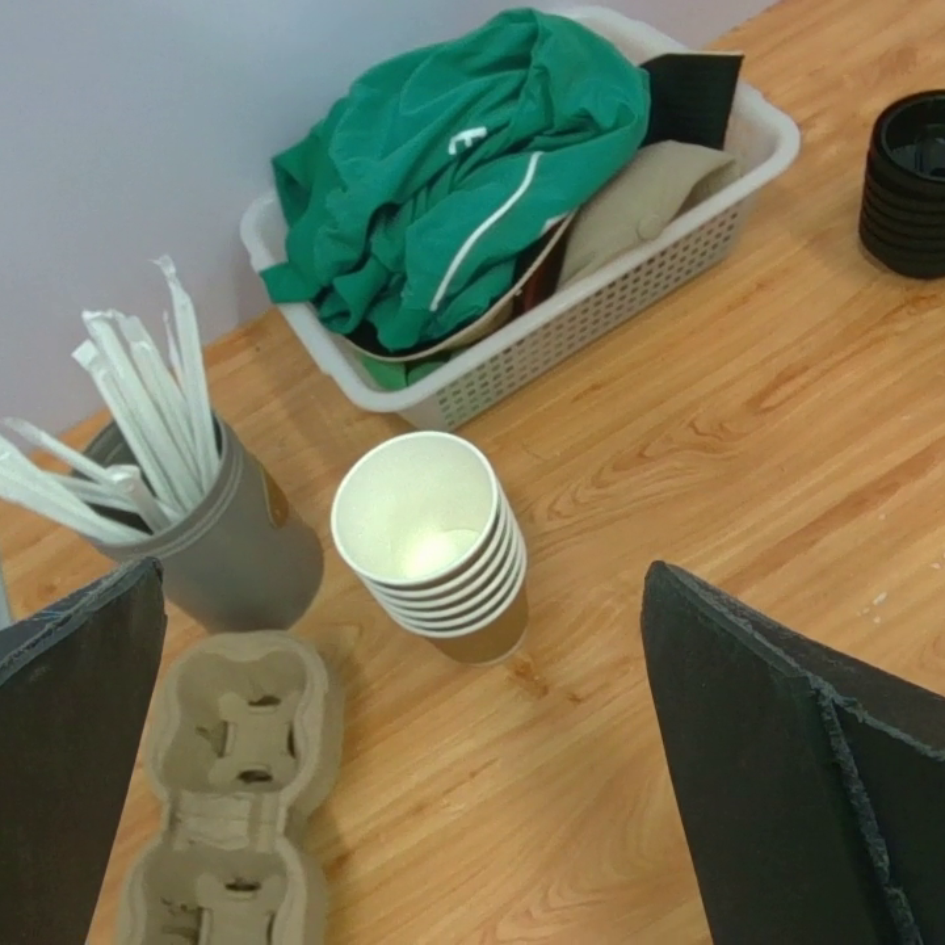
1. Give me the side offset to the grey holder at 239,555, measured from the fingertips.
A: left by 4.1 inches
B: right by 4.1 inches
A
2. How far away along the pointing direction is the grey holder at 239,555 from the gripper fingertips?
A: 1.9 inches
B: 8.6 inches
C: 4.1 inches
B
